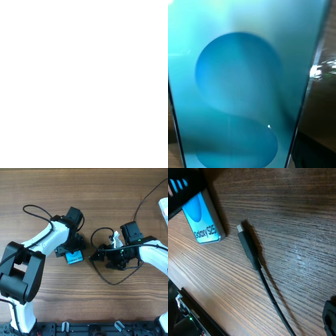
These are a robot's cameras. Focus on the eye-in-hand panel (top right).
In camera coordinates, the phone at pixel column 231, row 70 has a depth of seventy-two millimetres.
The sideways and vertical offset from the gripper's axis to the phone at pixel column 231, row 70 is one millimetre to the right and forty-seven millimetres up.
